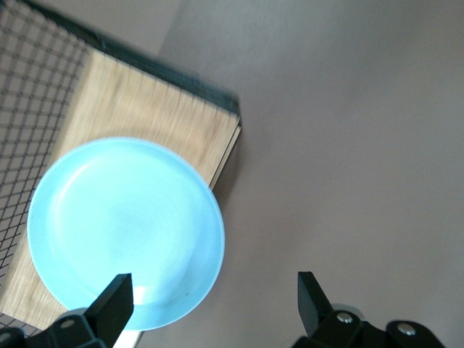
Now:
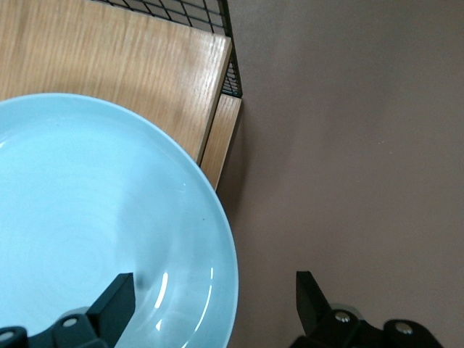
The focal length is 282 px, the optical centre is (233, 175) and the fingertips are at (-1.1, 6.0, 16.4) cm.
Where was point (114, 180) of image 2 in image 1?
[161, 188]
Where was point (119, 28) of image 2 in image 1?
[175, 100]
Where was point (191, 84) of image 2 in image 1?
[213, 140]
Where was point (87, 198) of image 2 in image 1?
[143, 196]
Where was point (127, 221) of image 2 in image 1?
[165, 213]
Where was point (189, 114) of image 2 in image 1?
[209, 157]
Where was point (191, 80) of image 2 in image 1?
[213, 138]
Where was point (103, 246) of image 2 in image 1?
[149, 223]
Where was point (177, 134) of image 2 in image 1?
[200, 167]
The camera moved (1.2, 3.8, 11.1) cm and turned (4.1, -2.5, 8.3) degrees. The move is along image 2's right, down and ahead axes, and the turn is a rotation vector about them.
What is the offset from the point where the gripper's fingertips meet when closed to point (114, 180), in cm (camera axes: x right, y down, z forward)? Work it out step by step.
Match in image 1: (161, 188)
Lens distortion: small
With the camera's turn undone = (161, 188) rotated by (-4.1, 2.5, -8.3) degrees = (178, 217)
Shift in x = 178 − 114 = 64 px
Pixels from centre = 178 − 233 = -55 px
Depth = (focal length × move right − pixels from centre × move ahead) ÷ shift = (282 × 1.2 − (-55) × 11.1) ÷ 64 = (338.4 − (-610.5)) ÷ 64 = 948.9 ÷ 64 = 14.8 cm
Right of the camera = (x − centre x) × depth ÷ focal length = (114 − 233) × 14.8 ÷ 282 = -6.2 cm
Down from the camera = (y − centre y) × depth ÷ focal length = (180 − 175) × 14.8 ÷ 282 = 0.3 cm
From the fingertips = (right, down, depth) − fingertips = (-6.2, 0.3, 14.8) − (-1.1, 6.0, 16.4) = (-5.1, -5.7, -1.6) cm
Would closing now pinch that exact spot? no
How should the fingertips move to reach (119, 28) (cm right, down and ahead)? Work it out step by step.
Match in image 1: (175, 100)
Lens distortion: small
With the camera's turn undone = (175, 100) rotated by (-4.1, 2.5, -8.3) degrees = (180, 130)
Shift in y = 130 − 28 = 102 px
Pixels from centre = 130 − 175 = -45 px
Depth = (focal length × move down − pixels from centre × move ahead) ÷ shift = (282 × 3.8 − (-45) × 11.1) ÷ 102 = (1071.6 − (-499.5)) ÷ 102 = 1571.1 ÷ 102 = 15.4 cm
Right of the camera = (x − centre x) × depth ÷ focal length = (119 − 233) × 15.4 ÷ 282 = -6.2 cm
Down from the camera = (y − centre y) × depth ÷ focal length = (28 − 175) × 15.4 ÷ 282 = -8.0 cm
From the fingertips = (right, down, depth) − fingertips = (-6.2, -8.0, 15.4) − (-1.1, 6.0, 16.4) = (-5.1, -14.0, -1.0) cm
Would closing now pinch that exact spot? no
